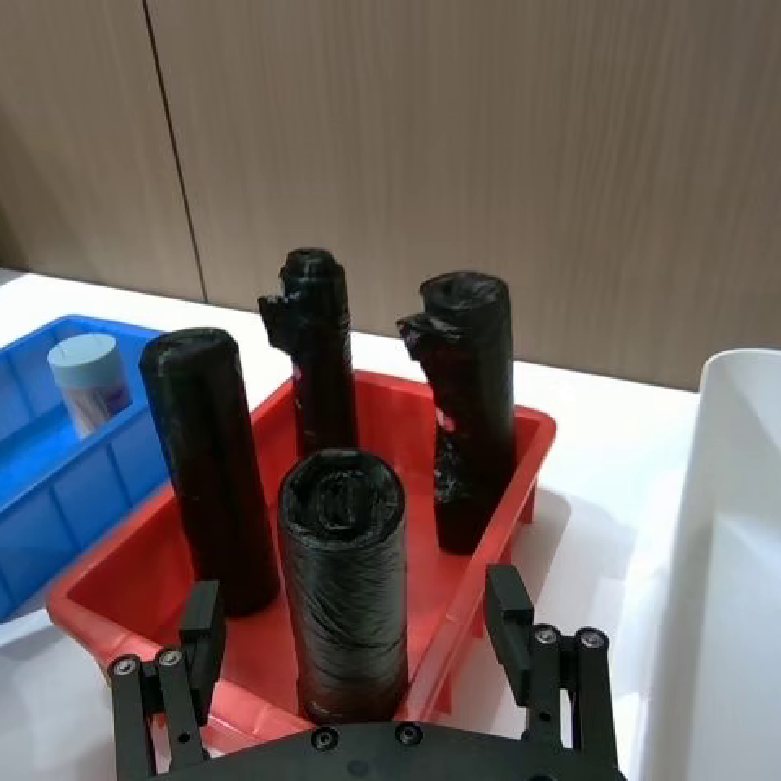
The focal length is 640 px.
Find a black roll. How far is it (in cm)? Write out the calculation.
Pixel: (339, 508)
Edges: (286, 587), (403, 585)
Size in the image = √((403 - 286)² + (587 - 585)²) = 117 px
Physical size ≈ 3.7 cm
Depth = focal length · physical size / size in the image = 640 · 3.7 / 117 = 20.2 cm
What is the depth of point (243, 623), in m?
0.350
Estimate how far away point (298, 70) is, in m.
0.539
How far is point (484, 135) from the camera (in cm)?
49.4
